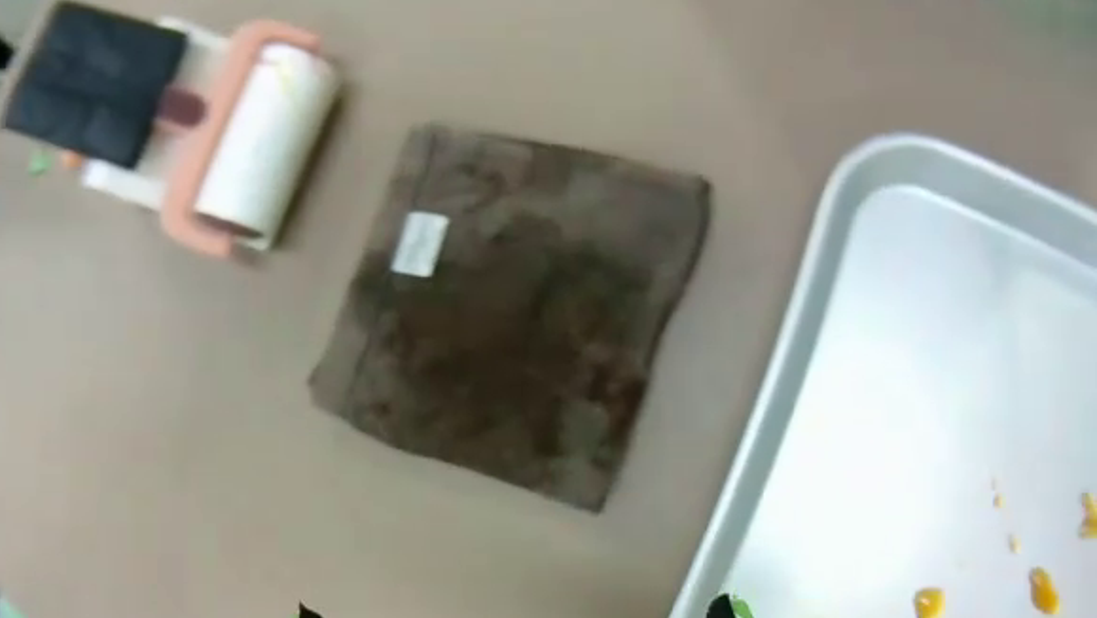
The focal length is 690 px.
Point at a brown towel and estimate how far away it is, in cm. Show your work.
Location: (501, 364)
Opposite edges: (450, 461), (566, 148)
Apparent span = sqrt((566 - 450)^2 + (461 - 148)^2) = 334 px
Actual span: about 16.3 cm
Distance = focal length * actual span / apparent span = 690 * 16.3 / 334 = 33.7 cm
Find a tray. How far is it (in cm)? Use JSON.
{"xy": [931, 387], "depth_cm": 26.6}
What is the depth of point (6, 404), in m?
0.473
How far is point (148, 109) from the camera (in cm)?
31.4
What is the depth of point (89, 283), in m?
0.445
